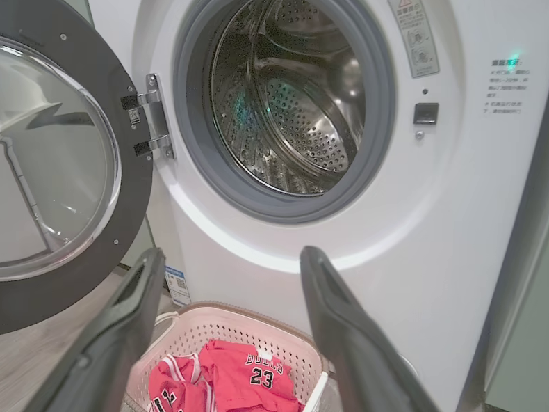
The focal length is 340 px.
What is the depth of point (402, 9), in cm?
33.1
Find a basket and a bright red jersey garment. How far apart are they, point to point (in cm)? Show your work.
Basket: at (206, 320), depth ~ 66.5 cm
Bright red jersey garment: at (259, 407), depth ~ 52.7 cm
Gap in the image plane ~ 13.6 cm
Depth gap = 66.5 - 52.7 = 13.8 cm
Total distance = sqrt(gap in the image plane**2 + depth gap**2) = sqrt(13.6**2 + 13.8**2) = 19.4 cm
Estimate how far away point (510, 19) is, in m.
0.276
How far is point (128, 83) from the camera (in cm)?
53.7
